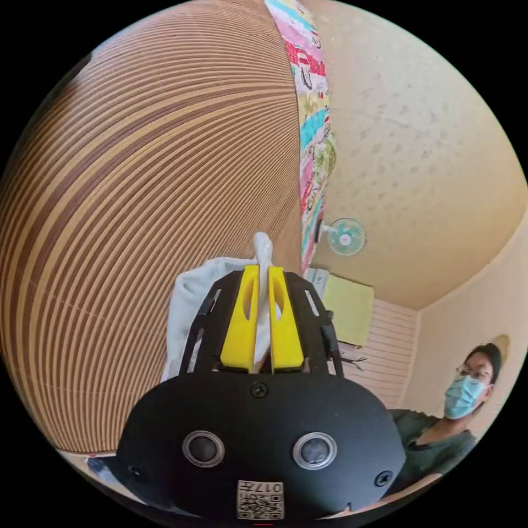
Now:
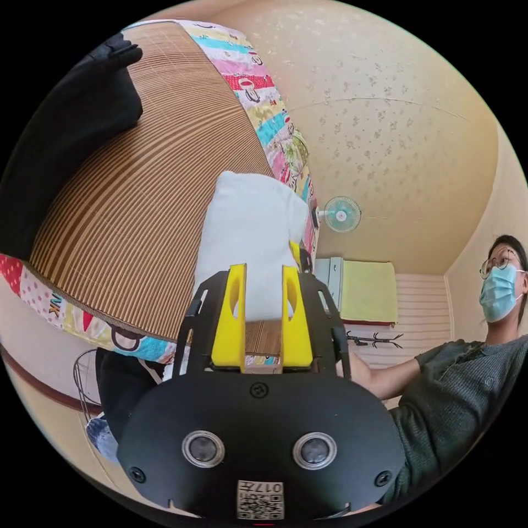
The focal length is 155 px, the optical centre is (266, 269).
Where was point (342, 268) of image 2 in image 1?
[326, 282]
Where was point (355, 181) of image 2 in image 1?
[370, 207]
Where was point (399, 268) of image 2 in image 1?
[379, 294]
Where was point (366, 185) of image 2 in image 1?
[379, 215]
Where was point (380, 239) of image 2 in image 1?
[372, 265]
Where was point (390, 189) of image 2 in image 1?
[400, 226]
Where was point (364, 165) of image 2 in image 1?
[386, 195]
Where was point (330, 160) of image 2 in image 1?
[354, 179]
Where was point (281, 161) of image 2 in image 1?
[309, 170]
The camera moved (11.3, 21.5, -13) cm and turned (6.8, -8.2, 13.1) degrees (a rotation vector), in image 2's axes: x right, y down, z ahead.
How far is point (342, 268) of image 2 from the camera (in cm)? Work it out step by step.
In image 1: (326, 282)
Lens distortion: too large to triangulate
Estimated depth ≈ 232.6 cm
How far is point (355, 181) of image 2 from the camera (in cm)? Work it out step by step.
In image 1: (370, 207)
Lens distortion: too large to triangulate
Estimated depth ≈ 128.0 cm
